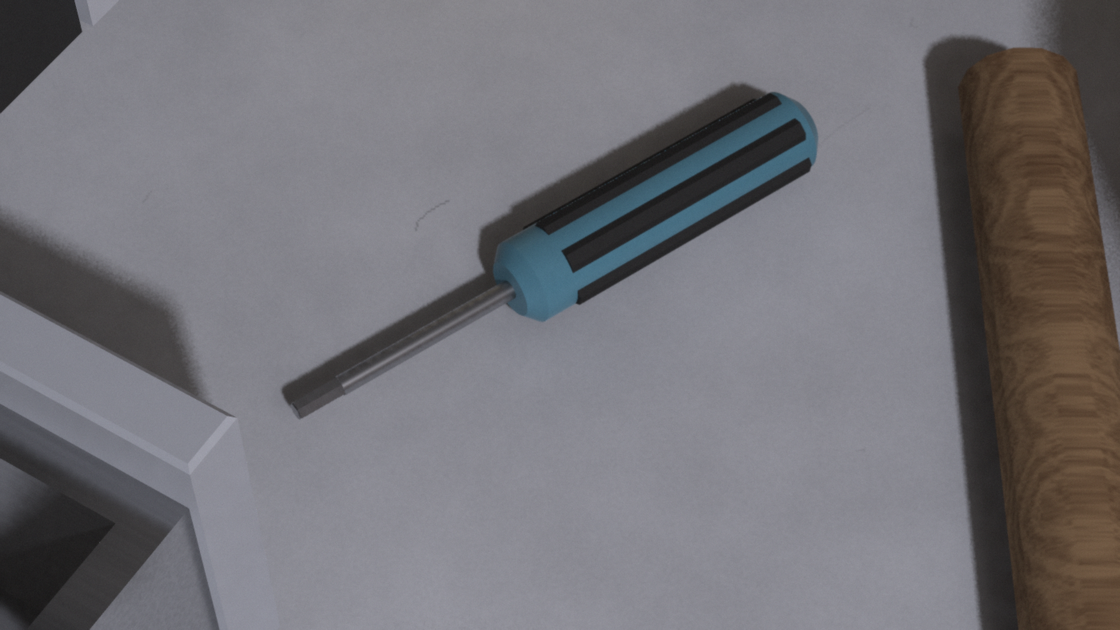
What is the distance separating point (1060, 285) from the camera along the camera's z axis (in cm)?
42.1

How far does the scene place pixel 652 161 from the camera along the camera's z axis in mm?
448

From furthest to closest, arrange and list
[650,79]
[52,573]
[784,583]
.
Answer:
[650,79], [784,583], [52,573]

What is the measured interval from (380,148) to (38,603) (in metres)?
0.13

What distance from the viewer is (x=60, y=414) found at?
0.34 metres

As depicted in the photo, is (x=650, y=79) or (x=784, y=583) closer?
(x=784, y=583)

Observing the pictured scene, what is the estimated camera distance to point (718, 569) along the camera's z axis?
1.358ft

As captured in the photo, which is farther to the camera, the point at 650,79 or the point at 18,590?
the point at 650,79

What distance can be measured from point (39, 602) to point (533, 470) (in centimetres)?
9.5

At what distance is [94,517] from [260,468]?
8.2cm

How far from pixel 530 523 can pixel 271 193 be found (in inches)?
3.81

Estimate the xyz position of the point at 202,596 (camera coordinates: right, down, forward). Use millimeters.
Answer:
(-58, 46, 363)

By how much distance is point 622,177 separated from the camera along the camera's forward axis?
446 mm

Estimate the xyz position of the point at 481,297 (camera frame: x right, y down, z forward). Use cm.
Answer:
(-1.5, -0.4, 43.6)

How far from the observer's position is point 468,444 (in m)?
0.43

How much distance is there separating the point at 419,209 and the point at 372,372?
0.05m

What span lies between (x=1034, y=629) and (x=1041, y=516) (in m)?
0.02

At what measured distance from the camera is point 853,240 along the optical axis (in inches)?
18.10

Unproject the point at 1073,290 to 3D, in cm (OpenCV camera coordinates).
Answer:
(9.7, -0.5, 42.1)

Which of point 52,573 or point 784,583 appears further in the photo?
point 784,583

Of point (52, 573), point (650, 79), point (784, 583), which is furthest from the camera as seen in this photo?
point (650, 79)

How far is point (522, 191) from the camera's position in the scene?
0.47 m

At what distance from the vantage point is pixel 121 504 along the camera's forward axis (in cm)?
34.4
